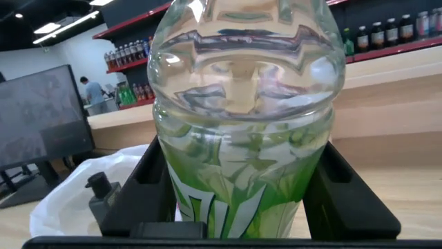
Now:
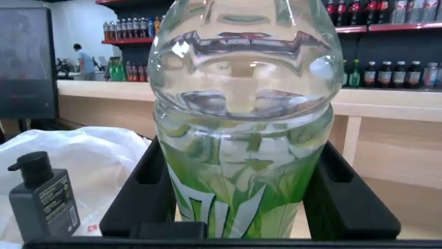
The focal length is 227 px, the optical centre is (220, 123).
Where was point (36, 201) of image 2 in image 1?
[106, 206]
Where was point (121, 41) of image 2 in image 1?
[123, 66]
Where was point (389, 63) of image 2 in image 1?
[379, 23]
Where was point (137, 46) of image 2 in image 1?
[139, 68]
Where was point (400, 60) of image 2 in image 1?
[389, 18]
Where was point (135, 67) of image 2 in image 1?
[141, 87]
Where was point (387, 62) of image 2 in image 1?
[377, 23]
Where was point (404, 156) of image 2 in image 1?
[376, 113]
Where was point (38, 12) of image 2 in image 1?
[61, 70]
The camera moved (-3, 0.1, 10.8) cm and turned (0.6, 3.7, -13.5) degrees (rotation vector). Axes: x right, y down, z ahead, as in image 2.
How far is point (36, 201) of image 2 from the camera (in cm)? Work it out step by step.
Match in image 1: (106, 206)
Lens distortion: small
Without the rotation = (106, 206) rotated by (-0.6, -3.7, 13.5) degrees = (69, 180)
Parallax in x = 69 - 36 = 33 px
Pixels from centre = 69 - 220 = -151 px
Depth = (focal length × move right - pixels from centre × move ahead) / parallax = (227 × (-3) - (-151) × 10.8) / 33 = (-681 - (-1630.8)) / 33 = 949.8 / 33 = 28.8 cm
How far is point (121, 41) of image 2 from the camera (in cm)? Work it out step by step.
Match in image 1: (123, 66)
Lens distortion: small
Without the rotation = (123, 66) rotated by (-0.6, -3.7, 13.5) degrees = (122, 44)
Parallax in y = 44 - 41 = 3 px, too small to triangulate
Depth by eye ≈ 212.7 cm
